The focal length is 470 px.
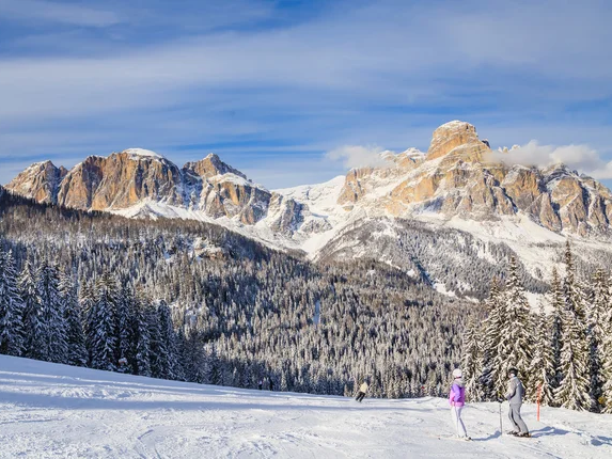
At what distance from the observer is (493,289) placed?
38.5m

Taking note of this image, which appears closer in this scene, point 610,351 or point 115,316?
point 610,351

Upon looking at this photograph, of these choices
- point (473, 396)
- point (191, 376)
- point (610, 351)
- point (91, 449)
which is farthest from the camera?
point (191, 376)

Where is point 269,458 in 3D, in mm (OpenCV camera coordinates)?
(-722, 4544, 9405)

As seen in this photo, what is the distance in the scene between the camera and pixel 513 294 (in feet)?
107

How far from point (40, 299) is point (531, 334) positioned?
122 ft

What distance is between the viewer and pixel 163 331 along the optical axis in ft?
153

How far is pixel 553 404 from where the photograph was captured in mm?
30731

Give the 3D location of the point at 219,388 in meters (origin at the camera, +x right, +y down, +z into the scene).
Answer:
(-4.24, 7.77, 23.22)

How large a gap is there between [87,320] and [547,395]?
37518 mm

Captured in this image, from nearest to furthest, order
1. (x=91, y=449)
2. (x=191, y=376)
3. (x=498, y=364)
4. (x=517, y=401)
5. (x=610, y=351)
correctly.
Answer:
(x=91, y=449) < (x=517, y=401) < (x=610, y=351) < (x=498, y=364) < (x=191, y=376)

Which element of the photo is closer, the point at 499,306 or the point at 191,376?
the point at 499,306

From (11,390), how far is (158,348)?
31.5 m

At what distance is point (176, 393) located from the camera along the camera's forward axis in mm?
17797

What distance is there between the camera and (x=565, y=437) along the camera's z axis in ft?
48.3

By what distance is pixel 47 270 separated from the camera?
131ft

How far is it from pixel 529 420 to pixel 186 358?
1793 inches

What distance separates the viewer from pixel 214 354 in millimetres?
66708

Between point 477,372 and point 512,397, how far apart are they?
1114 inches

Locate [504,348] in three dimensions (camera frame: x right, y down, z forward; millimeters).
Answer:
(13746, 8236, 32863)

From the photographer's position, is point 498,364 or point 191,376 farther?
point 191,376

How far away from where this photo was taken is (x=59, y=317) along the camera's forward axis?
3815 cm

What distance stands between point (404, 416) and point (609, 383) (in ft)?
48.9
